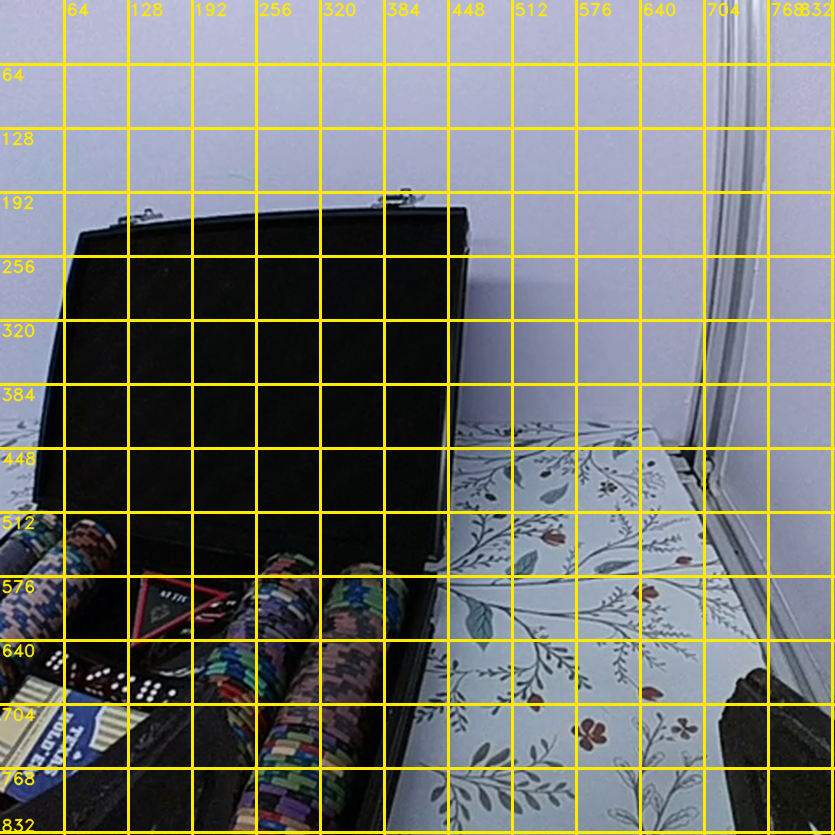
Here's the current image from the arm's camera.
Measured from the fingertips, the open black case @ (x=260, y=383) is 28.6 centimeters away.
